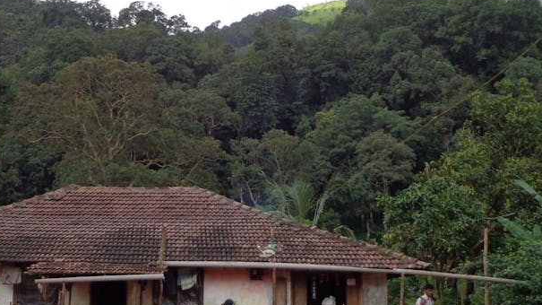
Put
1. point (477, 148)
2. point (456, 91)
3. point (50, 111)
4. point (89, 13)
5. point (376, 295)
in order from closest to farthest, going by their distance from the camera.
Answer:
1. point (376, 295)
2. point (477, 148)
3. point (50, 111)
4. point (456, 91)
5. point (89, 13)

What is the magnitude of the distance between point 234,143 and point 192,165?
859 cm

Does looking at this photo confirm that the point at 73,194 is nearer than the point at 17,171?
Yes

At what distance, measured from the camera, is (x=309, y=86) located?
170ft

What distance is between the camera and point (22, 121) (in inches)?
1421

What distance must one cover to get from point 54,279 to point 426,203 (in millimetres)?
8826

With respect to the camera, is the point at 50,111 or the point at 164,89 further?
the point at 164,89

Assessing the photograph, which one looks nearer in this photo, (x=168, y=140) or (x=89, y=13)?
(x=168, y=140)

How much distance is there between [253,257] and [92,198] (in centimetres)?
549

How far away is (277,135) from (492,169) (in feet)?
70.5

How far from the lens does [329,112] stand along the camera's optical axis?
4673cm

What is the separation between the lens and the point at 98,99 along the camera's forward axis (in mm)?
35811

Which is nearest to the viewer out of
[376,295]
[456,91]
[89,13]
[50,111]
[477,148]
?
[376,295]

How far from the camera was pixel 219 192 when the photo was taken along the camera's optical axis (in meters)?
40.1

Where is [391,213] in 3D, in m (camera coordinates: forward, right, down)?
(21.11, 2.86, 1.47)

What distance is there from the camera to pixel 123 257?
18.0 metres

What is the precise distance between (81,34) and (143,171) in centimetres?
1789

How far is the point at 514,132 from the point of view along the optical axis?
22.9 metres

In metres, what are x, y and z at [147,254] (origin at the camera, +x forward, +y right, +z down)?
(18.19, -2.62, 2.15)

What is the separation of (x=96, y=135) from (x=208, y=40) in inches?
1000

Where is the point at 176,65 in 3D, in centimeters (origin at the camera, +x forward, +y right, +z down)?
(5275, -583, -536)

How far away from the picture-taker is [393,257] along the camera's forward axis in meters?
18.4

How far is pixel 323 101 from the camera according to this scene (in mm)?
52400
